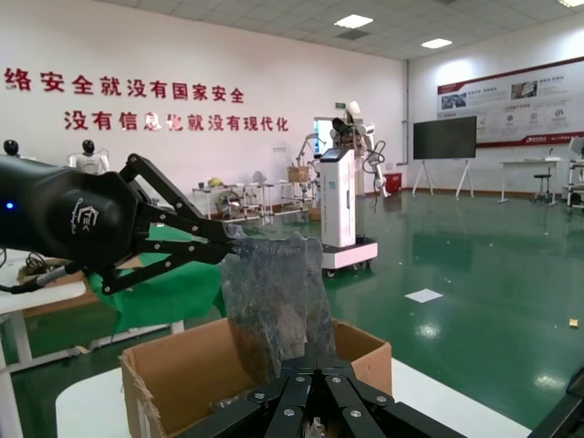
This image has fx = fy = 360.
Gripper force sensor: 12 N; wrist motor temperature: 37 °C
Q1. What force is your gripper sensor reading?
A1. My gripper force sensor reads 12 N.

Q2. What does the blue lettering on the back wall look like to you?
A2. The lettering is red, not blue.

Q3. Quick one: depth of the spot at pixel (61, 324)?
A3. 264 cm

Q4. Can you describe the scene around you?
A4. I'm in a large room with a shiny green floor and white walls, with an open container on a white table in front of me. A black gripper on the left is holding up a crinkled, see-through sheet of plastic. Farther back there is a white robot on a wheeled base, along with some tables and a dark screen on a stand.

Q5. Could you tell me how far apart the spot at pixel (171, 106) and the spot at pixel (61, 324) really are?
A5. 381 cm

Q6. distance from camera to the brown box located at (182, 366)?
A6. 58 cm

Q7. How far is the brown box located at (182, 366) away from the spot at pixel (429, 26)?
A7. 681 cm

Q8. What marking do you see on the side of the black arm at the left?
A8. It has a white logo printed on it.

